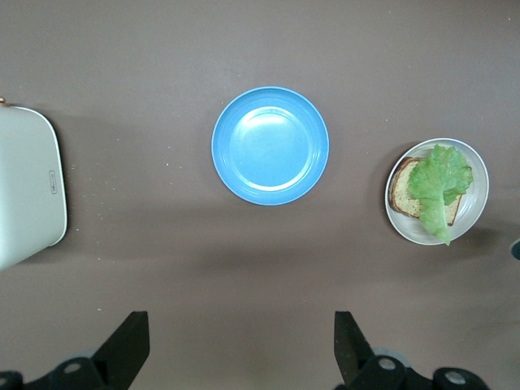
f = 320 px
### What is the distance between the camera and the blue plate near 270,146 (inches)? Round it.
Approx. 22 inches.

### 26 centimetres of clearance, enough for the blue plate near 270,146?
Yes.

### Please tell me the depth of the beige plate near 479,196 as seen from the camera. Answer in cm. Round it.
Approx. 59 centimetres.

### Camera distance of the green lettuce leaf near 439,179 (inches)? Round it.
Approx. 21 inches.

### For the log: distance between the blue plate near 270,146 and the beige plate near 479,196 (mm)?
Approx. 409 millimetres.

